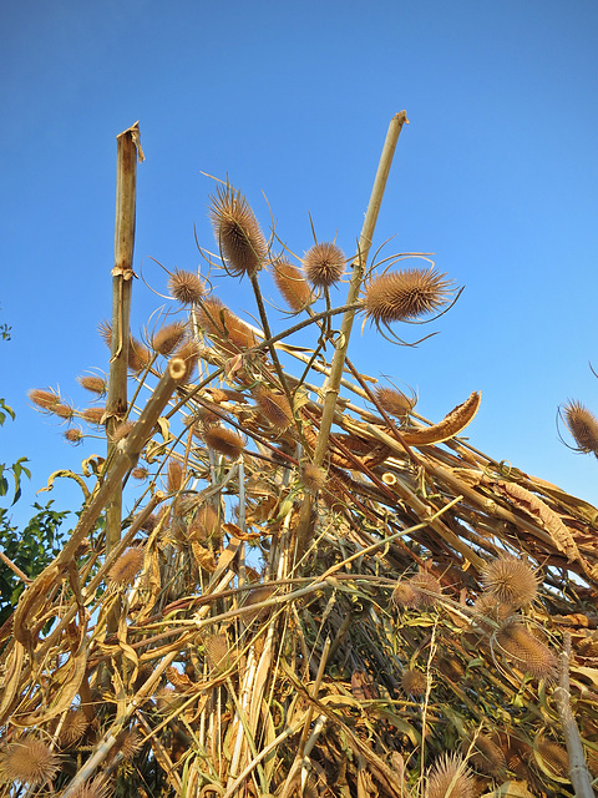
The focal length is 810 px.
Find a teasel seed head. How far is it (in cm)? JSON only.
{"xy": [405, 296], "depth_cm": 62.5}
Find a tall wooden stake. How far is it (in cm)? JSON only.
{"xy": [349, 313], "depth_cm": 65.3}
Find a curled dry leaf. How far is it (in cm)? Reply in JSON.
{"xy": [543, 516], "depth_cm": 81.0}
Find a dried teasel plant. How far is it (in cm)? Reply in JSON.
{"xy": [237, 233], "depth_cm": 63.2}
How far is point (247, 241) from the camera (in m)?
0.62
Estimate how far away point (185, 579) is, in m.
0.96
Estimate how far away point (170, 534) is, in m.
0.92
